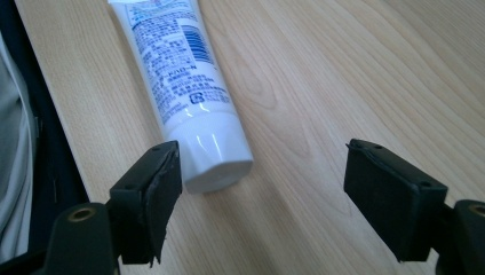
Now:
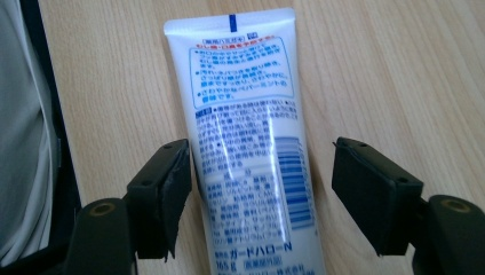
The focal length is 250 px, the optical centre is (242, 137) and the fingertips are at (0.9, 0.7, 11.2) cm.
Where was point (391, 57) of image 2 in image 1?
out of view
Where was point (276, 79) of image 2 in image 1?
[181, 4]
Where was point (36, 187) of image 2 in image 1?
[17, 159]
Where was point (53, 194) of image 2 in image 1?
[33, 166]
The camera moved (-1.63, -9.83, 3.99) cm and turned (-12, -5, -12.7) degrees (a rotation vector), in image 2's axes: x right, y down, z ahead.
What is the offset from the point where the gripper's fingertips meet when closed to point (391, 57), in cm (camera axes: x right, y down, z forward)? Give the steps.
Same point in image 1: out of view, so can't triangulate
Depth by eye: about 12.5 cm
Right of the camera = (x - centre x) * depth / focal length = (391 - 242) * 12.5 / 250 = 7.5 cm
Down from the camera = (y - centre y) * depth / focal length = (57 - 137) * 12.5 / 250 = -4.0 cm
From the fingertips = (right, down, depth) - fingertips = (7.5, -4.0, 12.5) - (0.9, 0.7, 11.2) = (6.6, -4.7, 1.3) cm
Between the fingers? no
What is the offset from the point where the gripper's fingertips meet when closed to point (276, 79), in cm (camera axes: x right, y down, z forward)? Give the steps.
Same point in image 1: (181, 4)
Lens distortion: small
Corrected for the turn = (181, 4) rotated by (12, 5, 12.7) degrees = (237, -80)
Disparity in y = -80 - 79 = -159 px
Pixels from centre = -80 - 137 = -217 px
Depth = (focal length * move down - pixels from centre * move ahead) / disparity = (250 * (-9.83) - (-217) * 3.99) / (-159) = (-2457.5 - (-865.83)) / (-159) = -1591.67 / (-159) = 10.0 cm
Right of the camera = (x - centre x) * depth / focal length = (276 - 242) * 10.0 / 250 = 1.4 cm
Down from the camera = (y - centre y) * depth / focal length = (79 - 137) * 10.0 / 250 = -2.3 cm
From the fingertips = (right, down, depth) - fingertips = (1.4, -2.3, 10.0) - (0.9, 0.7, 11.2) = (0.5, -3.0, -1.2) cm
Between the fingers? no
